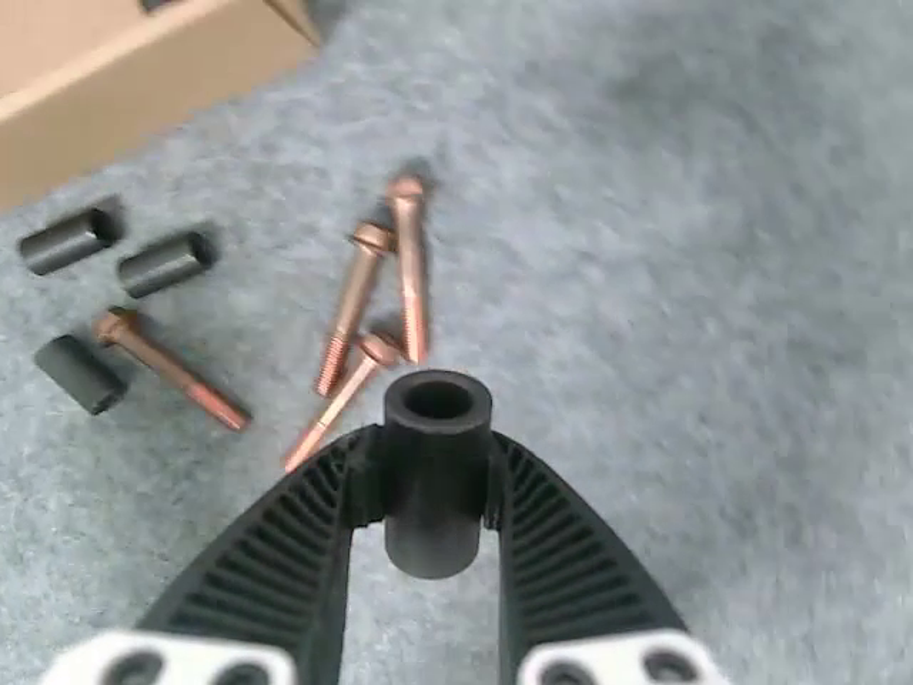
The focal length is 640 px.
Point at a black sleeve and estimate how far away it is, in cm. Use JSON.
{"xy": [435, 515], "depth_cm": 12.0}
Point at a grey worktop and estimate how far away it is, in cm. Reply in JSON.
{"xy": [712, 216], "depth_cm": 25.1}
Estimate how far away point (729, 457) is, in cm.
26.4
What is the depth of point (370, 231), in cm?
25.1
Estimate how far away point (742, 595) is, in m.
0.27
